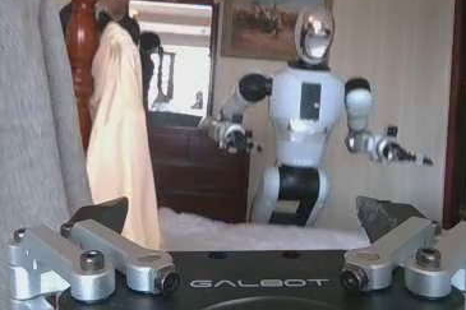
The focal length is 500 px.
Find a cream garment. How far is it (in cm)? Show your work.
Position in the image: (119, 162)
Endpoints: (90, 140), (146, 134)
Size in the image = √((146 - 90)² + (140 - 134)²) = 56 px
Actual size ≈ 12.6 cm
Depth = focal length × actual size / size in the image = 500 × 12.6 / 56 = 112.5 cm
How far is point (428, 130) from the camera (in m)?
3.84
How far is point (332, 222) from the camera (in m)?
3.78
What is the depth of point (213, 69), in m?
3.67
